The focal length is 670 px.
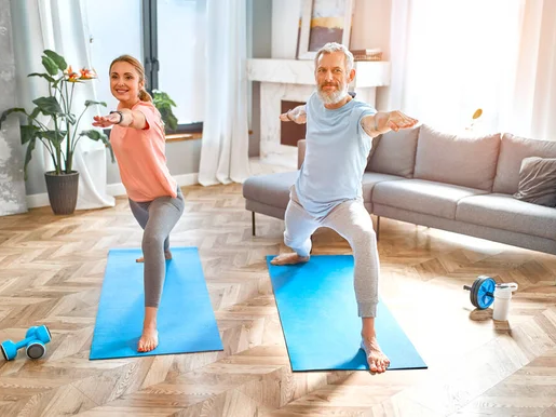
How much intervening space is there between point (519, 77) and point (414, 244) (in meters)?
1.54

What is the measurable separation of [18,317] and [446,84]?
12.4 feet

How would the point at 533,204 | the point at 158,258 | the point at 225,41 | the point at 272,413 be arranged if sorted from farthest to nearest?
the point at 225,41, the point at 533,204, the point at 158,258, the point at 272,413

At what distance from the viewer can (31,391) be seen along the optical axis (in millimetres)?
2562

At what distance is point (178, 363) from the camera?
283 cm

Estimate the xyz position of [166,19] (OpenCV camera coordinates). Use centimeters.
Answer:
(-105, -177, 626)

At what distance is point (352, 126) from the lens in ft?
9.83

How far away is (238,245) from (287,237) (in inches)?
34.4

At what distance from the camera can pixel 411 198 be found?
4475 millimetres

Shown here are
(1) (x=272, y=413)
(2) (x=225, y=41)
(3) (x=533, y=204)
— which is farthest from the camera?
(2) (x=225, y=41)

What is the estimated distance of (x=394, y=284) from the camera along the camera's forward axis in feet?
12.6

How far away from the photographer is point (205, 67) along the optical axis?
6505 mm

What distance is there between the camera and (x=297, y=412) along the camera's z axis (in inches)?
96.8

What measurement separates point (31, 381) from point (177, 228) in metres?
2.39

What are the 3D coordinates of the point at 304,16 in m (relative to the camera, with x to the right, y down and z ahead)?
(0.26, -1.84, 6.41)

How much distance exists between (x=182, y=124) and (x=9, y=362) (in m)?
4.07

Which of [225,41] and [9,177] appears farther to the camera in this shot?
[225,41]

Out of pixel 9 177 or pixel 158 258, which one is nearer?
pixel 158 258

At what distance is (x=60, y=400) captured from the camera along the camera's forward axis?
8.21ft

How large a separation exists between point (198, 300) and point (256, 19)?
13.0ft

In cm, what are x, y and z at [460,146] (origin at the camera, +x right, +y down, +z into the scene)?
(130, -44, 476)

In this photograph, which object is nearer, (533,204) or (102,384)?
(102,384)

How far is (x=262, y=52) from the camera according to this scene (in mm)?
6823
